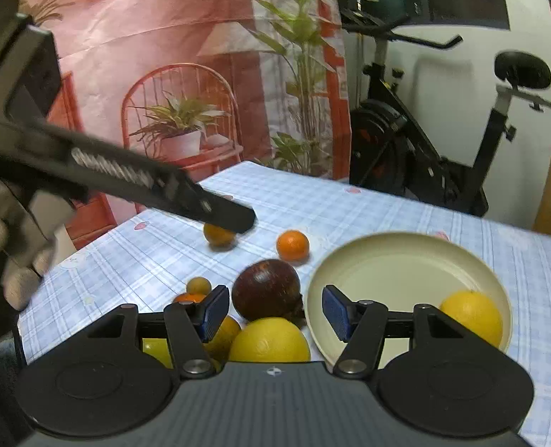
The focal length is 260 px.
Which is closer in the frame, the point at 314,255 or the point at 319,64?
the point at 314,255

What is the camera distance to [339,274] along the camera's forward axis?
0.838 feet

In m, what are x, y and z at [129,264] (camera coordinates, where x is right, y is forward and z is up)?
(-0.201, 0.321, -0.056)

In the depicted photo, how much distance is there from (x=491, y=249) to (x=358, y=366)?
0.333 m

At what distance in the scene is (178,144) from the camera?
826mm

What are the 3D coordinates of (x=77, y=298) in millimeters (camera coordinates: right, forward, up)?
(-258, 264, -97)

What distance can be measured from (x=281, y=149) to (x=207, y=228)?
0.755m

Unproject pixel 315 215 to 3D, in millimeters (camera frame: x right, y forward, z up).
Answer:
(58, 378, 11)

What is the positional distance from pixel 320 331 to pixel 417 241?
0.503ft

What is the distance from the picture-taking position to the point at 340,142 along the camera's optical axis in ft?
3.589

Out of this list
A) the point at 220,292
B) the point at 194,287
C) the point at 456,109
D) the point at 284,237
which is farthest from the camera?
the point at 456,109

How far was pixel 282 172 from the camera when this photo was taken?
551mm

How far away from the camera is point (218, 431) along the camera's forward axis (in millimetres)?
36

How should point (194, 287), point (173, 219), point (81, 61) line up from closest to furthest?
point (194, 287) → point (173, 219) → point (81, 61)

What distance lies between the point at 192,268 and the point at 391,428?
0.976 ft

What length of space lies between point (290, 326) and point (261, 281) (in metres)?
0.046

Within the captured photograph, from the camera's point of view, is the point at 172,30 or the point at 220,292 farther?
the point at 172,30

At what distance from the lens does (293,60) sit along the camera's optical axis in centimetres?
85.7

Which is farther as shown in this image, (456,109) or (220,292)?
(456,109)

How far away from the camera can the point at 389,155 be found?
3.446ft

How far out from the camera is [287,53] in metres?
0.837

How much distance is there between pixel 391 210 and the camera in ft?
1.216

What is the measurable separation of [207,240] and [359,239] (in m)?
0.186
